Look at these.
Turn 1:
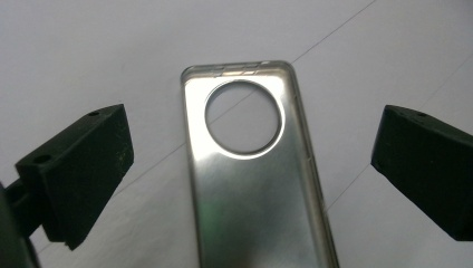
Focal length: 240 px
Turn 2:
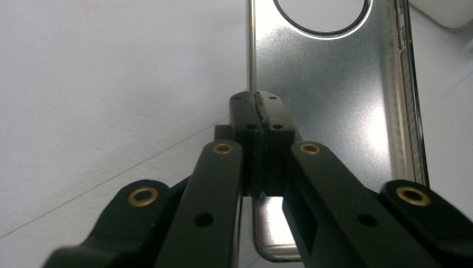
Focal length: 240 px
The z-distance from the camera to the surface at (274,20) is 6.6 inches.
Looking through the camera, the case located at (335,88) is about 6.0 inches away.
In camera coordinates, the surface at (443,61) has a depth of 10.6 inches.
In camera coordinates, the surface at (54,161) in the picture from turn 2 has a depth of 6.1 inches.
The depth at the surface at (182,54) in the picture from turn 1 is 7.0 inches.
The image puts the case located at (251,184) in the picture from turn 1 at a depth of 6.1 inches.
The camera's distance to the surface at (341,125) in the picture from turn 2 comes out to 5.8 inches.
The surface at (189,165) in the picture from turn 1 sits 6.1 inches from the camera.
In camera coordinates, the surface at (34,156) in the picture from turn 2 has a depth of 6.1 inches.
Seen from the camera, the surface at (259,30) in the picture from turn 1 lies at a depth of 7.5 inches.
